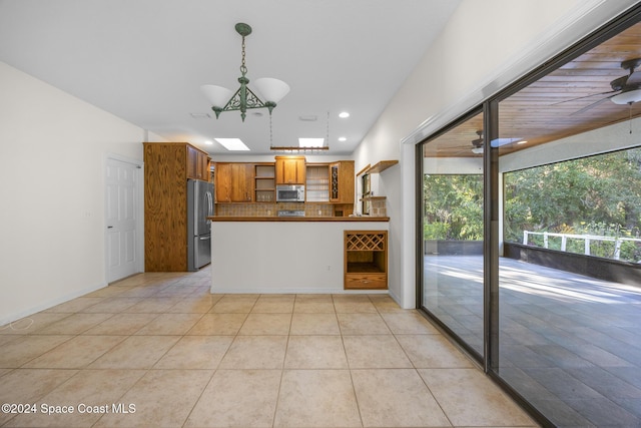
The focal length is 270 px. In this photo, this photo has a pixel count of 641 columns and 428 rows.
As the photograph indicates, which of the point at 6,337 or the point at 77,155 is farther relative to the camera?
the point at 77,155

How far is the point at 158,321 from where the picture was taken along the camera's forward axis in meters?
2.96

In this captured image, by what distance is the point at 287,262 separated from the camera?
3.96 metres

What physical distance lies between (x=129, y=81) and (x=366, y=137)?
399cm

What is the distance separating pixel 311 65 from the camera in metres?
2.95

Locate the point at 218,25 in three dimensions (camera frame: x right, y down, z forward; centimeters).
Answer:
(-85, -158, 229)

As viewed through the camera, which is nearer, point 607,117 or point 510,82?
point 607,117

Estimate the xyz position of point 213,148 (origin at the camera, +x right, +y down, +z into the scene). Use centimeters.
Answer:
(-266, -162, 679)

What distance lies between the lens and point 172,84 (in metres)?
3.38

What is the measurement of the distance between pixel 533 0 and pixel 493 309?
6.16 feet

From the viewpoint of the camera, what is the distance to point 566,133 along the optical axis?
143cm

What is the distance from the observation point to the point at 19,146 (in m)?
3.04

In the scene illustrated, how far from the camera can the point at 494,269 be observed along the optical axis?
193 cm

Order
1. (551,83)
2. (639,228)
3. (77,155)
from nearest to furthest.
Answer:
(639,228)
(551,83)
(77,155)

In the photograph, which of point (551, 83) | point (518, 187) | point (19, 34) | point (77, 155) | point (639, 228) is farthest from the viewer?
point (77, 155)

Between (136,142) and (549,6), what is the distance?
231 inches

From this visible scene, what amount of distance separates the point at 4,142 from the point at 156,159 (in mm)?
2355

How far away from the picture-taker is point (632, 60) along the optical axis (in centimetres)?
114

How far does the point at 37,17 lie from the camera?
2.19 m

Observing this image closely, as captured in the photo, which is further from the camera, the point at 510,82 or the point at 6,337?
the point at 6,337

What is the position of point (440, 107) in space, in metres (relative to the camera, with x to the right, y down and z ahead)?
(1.07, -0.95, 2.43)

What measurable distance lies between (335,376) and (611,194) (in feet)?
6.24

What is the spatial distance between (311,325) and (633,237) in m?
2.46
